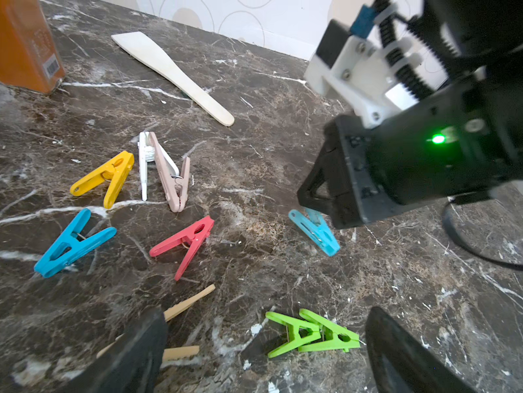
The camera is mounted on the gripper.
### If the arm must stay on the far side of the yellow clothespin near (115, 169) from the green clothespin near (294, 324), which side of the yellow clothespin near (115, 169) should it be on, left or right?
left

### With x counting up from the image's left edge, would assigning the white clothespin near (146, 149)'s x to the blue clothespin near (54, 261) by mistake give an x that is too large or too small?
too large

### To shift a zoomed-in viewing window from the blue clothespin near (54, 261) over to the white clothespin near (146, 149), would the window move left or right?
right

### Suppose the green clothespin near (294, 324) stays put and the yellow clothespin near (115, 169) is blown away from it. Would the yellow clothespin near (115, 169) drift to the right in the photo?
no

